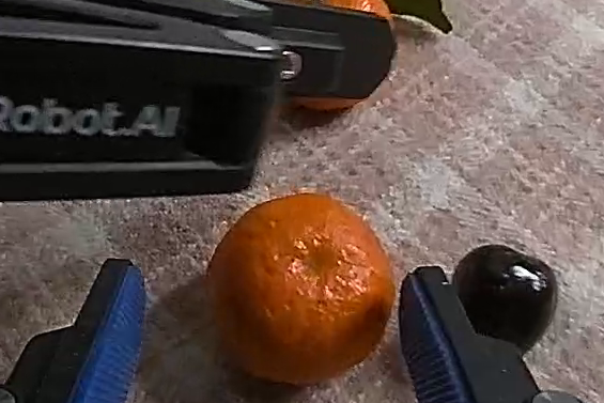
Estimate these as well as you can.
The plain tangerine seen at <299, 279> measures 36 millimetres across.
